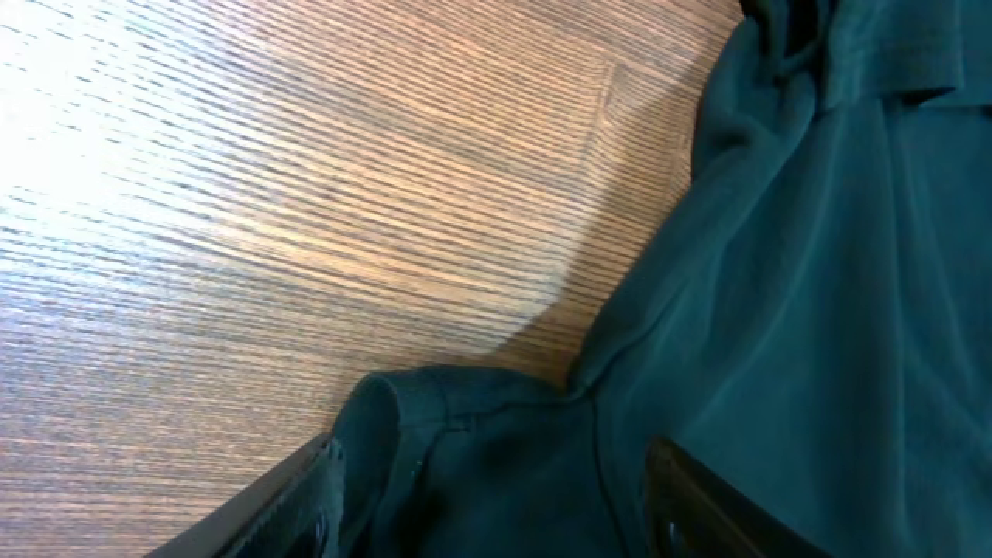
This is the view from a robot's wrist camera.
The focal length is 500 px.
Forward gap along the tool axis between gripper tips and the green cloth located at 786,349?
0.103 m

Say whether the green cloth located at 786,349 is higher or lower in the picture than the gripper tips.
Higher

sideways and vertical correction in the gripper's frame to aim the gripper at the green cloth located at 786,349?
Right: 0.121 m / down: 0.045 m

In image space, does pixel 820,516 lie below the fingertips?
Yes

